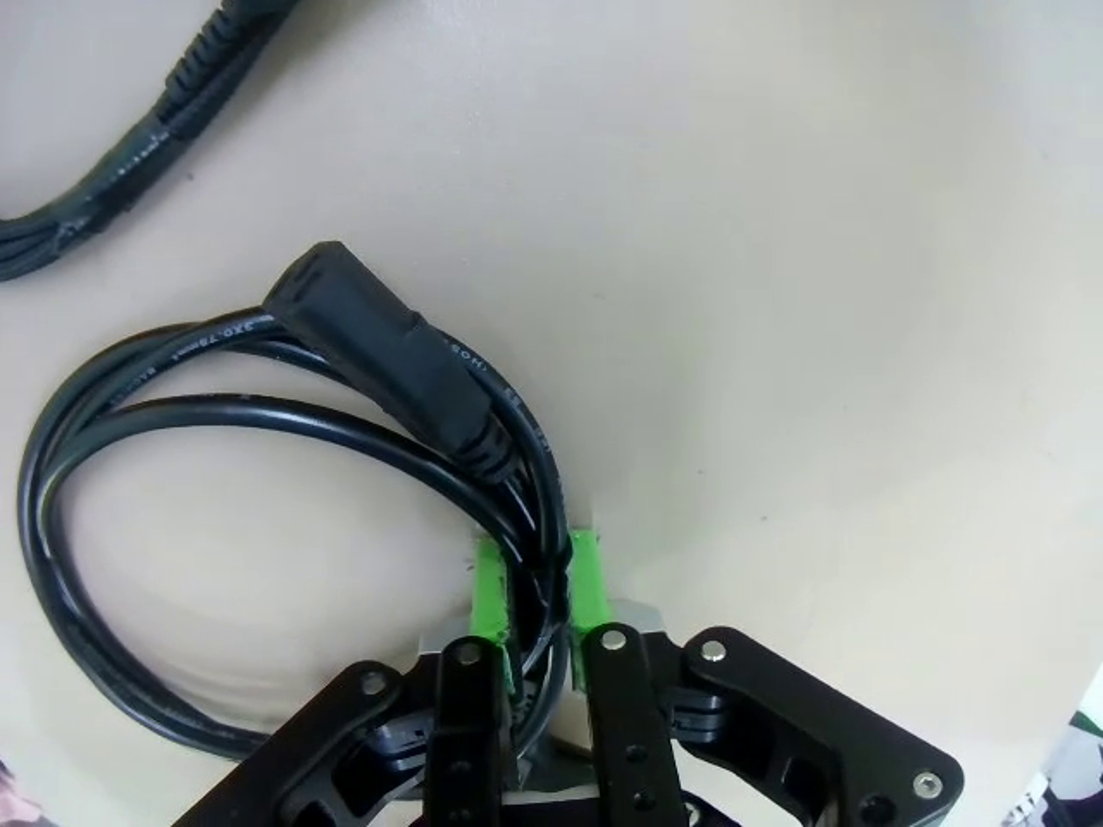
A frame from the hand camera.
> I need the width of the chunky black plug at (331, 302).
about 1.7 cm
